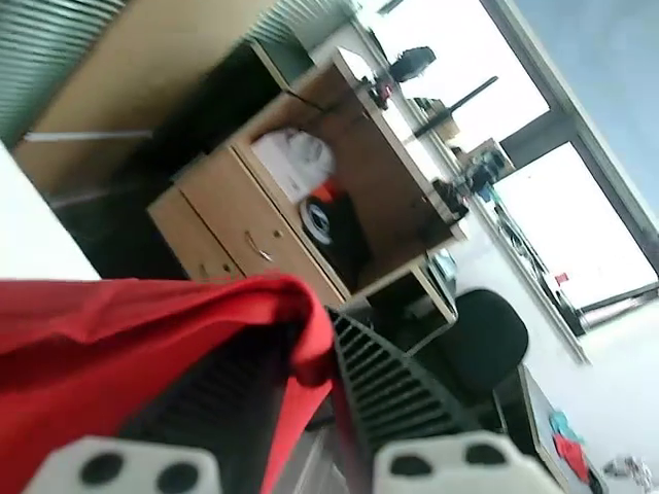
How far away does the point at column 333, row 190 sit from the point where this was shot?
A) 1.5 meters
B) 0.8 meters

A

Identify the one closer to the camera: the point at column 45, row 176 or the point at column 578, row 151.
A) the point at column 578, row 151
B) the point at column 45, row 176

B

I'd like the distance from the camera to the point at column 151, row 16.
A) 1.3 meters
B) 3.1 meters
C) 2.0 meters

A

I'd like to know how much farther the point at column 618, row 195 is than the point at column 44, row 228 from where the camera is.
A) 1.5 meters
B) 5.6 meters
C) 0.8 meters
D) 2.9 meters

A

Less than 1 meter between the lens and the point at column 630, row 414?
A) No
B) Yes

A

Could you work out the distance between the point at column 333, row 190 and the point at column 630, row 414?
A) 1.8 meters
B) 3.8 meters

A

